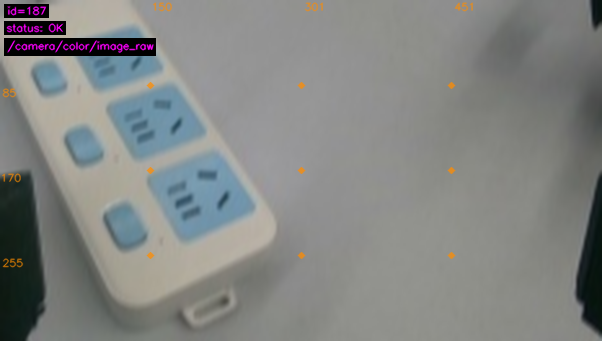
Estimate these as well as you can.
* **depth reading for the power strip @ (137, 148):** 9.1 inches
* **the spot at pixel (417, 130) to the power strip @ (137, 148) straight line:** 6.0 inches
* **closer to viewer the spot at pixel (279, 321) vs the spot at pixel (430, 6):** the spot at pixel (279, 321)
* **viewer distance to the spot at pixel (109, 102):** 9.5 inches
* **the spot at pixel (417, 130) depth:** 12.1 inches
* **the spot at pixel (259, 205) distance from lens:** 9.0 inches
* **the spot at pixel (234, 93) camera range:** 11.7 inches
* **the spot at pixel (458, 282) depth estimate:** 10.3 inches
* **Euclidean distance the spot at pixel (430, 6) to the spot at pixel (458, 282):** 7.6 inches
